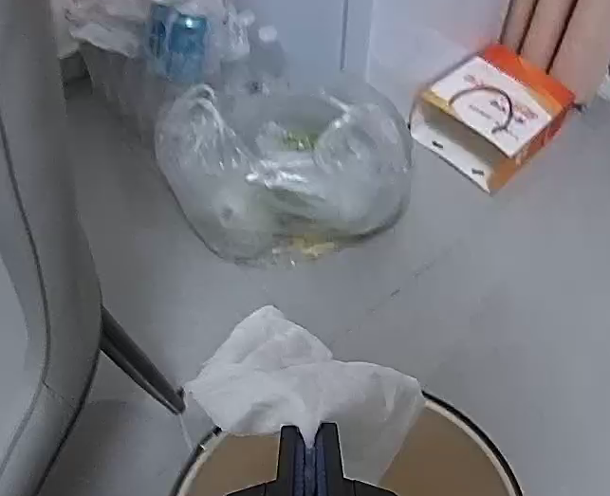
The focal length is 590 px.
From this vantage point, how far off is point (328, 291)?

around 35.6 in

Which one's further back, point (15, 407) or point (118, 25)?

point (118, 25)

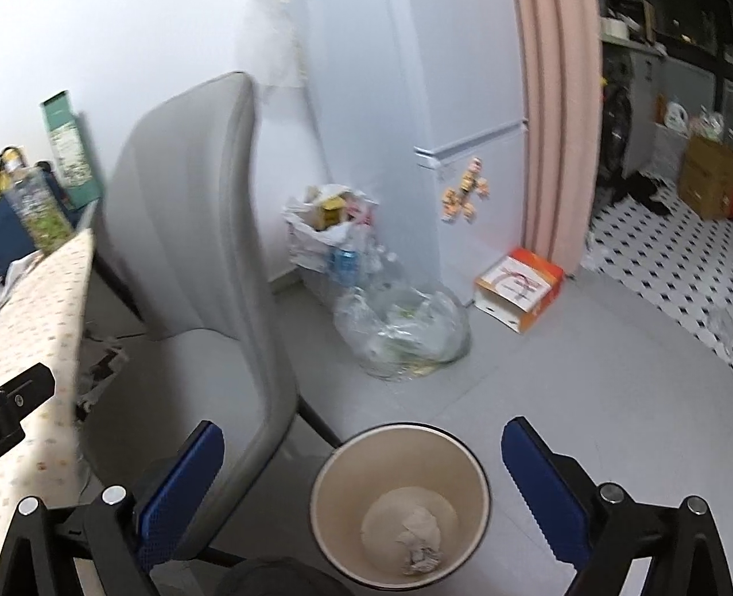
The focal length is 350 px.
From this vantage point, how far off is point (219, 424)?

around 20.1 in

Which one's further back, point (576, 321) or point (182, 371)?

point (576, 321)

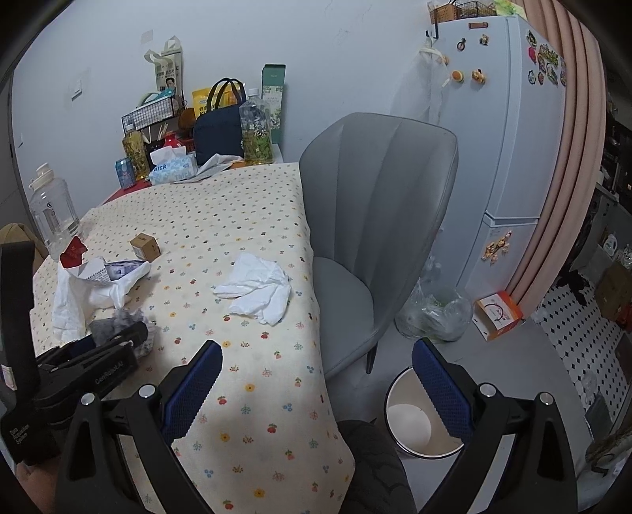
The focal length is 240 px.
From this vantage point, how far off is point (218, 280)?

around 10.8 in

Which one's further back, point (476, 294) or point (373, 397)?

point (476, 294)

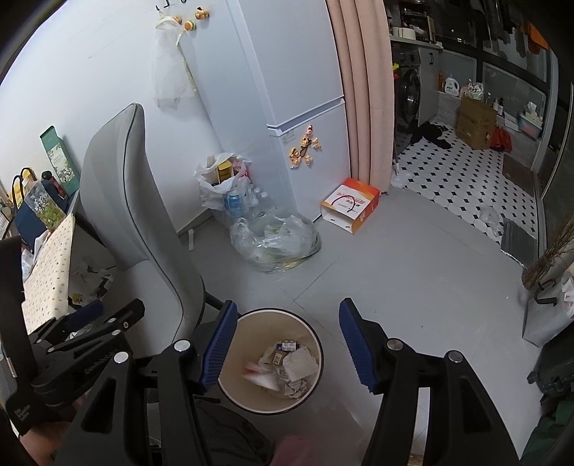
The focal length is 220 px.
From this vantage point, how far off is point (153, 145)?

around 35.3 in

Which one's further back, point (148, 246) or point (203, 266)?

point (203, 266)

